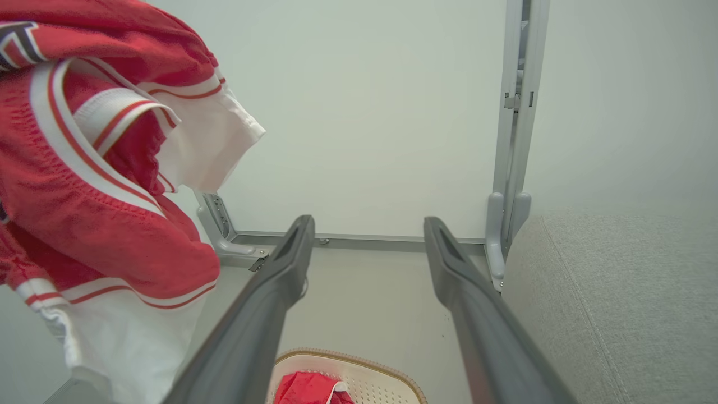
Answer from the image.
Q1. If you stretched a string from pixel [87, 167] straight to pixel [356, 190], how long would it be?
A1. 74.5 cm

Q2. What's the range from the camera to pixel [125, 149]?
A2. 17.3 cm

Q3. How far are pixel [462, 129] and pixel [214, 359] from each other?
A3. 75.6 cm

